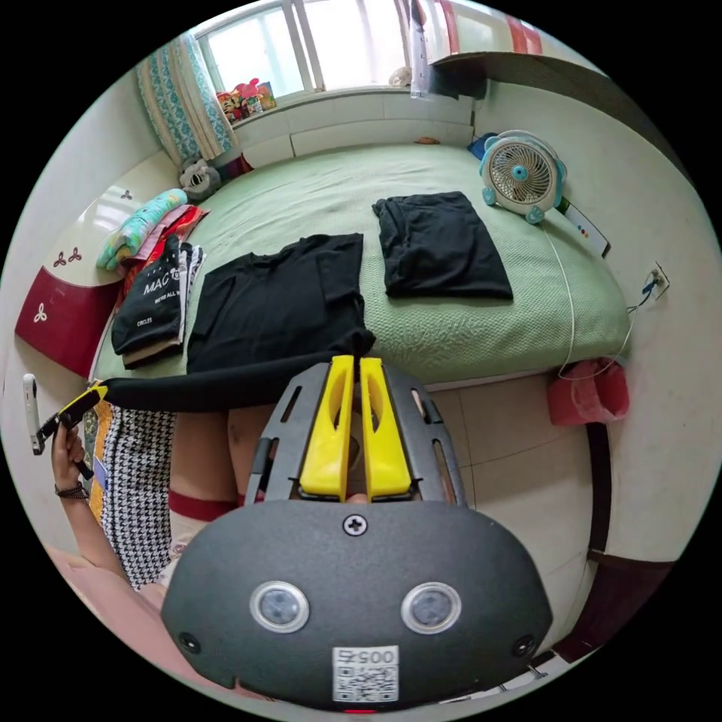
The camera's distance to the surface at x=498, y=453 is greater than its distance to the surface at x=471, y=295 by 0.320 m.
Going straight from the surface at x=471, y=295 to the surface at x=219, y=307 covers 0.595 m.
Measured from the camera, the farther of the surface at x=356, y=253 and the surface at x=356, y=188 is the surface at x=356, y=188.
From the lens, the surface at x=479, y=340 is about 0.377 m away.
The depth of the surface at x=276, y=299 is 0.446 m.
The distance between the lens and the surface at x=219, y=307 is 0.458 m.
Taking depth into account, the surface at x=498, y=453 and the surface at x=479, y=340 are 0.601 m apart.
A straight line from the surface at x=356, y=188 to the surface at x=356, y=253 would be 0.446 m long.
